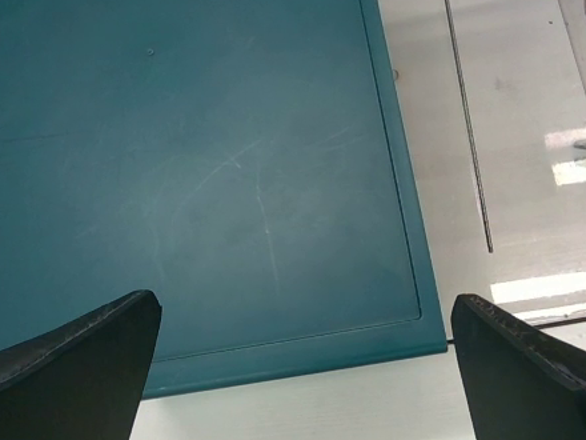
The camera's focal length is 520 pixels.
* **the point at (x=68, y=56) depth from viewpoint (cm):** 27.2
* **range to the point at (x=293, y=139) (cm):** 24.1
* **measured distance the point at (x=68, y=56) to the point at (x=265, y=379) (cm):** 18.9
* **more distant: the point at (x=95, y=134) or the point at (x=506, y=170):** point at (x=506, y=170)
